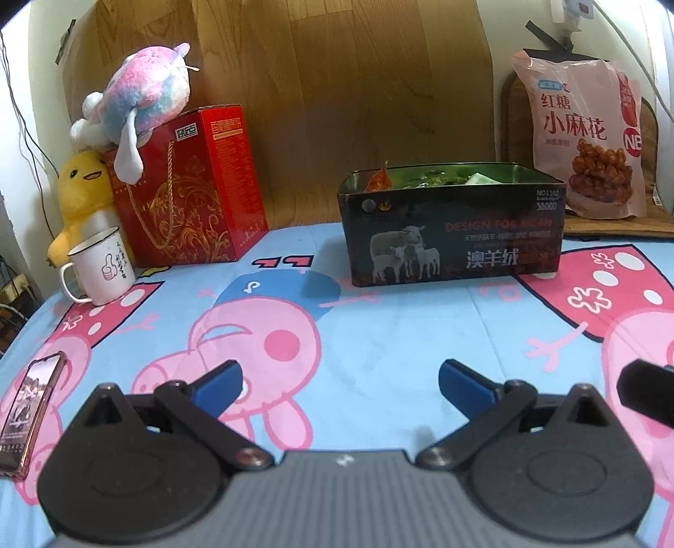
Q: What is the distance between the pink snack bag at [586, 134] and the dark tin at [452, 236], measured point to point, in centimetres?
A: Roughly 28.1 centimetres in a straight line.
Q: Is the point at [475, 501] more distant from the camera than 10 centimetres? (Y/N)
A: N
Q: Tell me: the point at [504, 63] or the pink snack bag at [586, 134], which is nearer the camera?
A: The pink snack bag at [586, 134] is closer to the camera.
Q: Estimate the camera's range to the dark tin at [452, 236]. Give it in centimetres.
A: About 24.4 centimetres from the camera.
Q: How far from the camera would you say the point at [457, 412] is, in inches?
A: Looks like 6.1 inches.
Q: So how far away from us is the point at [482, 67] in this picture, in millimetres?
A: Looks like 314 millimetres.
